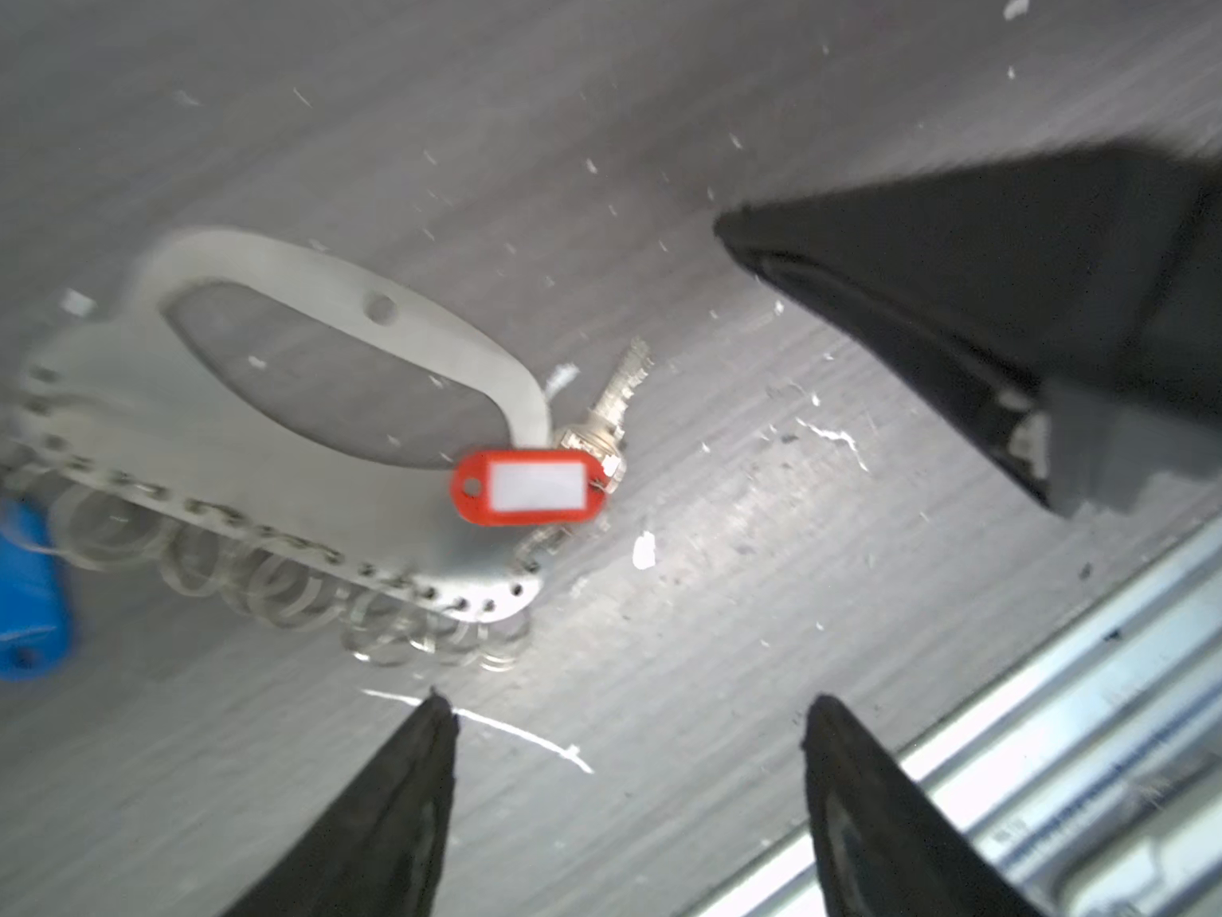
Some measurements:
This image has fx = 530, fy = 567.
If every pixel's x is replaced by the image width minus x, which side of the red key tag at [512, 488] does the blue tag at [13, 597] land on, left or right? Right
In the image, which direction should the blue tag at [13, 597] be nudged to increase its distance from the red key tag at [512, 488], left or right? Left
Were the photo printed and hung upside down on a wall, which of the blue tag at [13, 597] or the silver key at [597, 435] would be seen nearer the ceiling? The blue tag
